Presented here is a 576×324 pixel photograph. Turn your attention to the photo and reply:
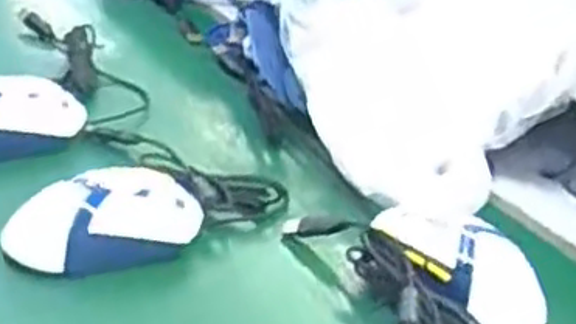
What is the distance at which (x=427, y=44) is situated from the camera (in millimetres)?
785

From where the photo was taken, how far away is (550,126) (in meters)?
0.769

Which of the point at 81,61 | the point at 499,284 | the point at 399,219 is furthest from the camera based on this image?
the point at 81,61

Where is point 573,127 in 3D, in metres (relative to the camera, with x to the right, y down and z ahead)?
(0.229, -0.027, 0.770)

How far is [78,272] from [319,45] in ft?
0.935

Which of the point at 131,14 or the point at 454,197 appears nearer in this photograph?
the point at 454,197

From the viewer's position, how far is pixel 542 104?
0.705 meters

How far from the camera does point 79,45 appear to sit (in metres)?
0.872

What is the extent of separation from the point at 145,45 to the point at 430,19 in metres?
0.301

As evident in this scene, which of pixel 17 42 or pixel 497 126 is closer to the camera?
pixel 497 126

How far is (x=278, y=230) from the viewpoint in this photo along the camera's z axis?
65.9cm

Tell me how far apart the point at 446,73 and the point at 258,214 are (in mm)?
208

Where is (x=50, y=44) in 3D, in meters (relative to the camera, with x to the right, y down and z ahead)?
(-0.226, -0.112, 0.898)

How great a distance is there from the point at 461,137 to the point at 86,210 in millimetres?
288

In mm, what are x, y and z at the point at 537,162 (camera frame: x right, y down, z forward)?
(192, 0, 736)

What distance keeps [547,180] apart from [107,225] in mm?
339

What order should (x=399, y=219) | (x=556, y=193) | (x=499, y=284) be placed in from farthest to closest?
1. (x=556, y=193)
2. (x=399, y=219)
3. (x=499, y=284)

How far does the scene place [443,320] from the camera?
0.560 metres

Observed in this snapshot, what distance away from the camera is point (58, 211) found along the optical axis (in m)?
0.596

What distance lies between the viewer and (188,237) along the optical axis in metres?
0.617

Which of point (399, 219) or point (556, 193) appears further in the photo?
point (556, 193)

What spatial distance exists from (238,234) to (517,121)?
8.82 inches

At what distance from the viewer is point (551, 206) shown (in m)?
0.717
